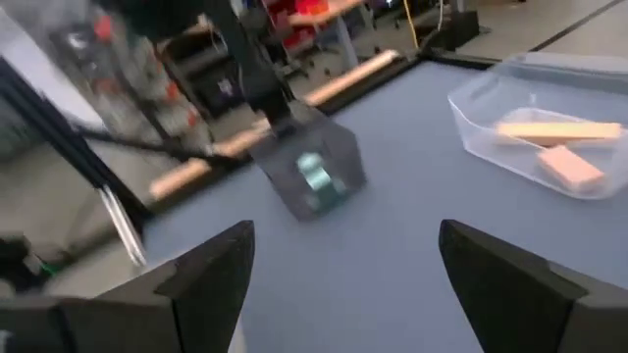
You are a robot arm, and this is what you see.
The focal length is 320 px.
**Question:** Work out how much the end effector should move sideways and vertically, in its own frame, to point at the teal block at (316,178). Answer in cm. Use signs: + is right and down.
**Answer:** [-1.1, 9.8]

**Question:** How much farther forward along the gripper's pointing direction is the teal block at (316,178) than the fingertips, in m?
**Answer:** 0.310

